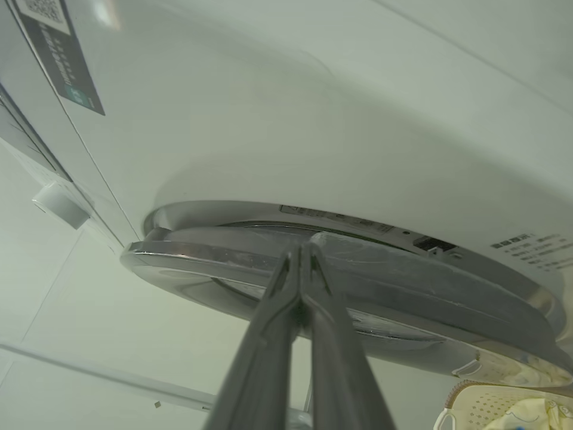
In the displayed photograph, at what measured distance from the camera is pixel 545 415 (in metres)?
0.393

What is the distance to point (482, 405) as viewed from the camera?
0.472 metres

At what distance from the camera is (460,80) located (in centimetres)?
9.3

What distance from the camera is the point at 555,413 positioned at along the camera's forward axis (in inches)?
14.97
